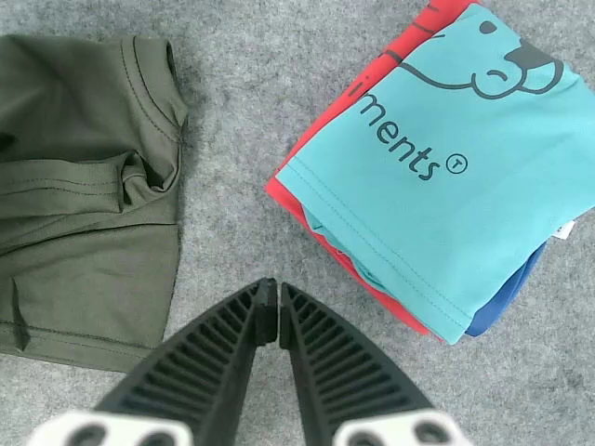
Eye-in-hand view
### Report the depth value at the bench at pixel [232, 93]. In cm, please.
Looks like 28.3 centimetres.

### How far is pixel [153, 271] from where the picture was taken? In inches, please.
Maybe 10.9 inches.

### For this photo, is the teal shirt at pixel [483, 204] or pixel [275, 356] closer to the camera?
It looks like the teal shirt at pixel [483, 204] is nearer.

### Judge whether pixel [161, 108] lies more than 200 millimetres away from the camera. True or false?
true

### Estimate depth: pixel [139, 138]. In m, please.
Around 0.254 metres.

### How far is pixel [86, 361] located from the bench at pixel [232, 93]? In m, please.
That's roughly 0.200 metres.

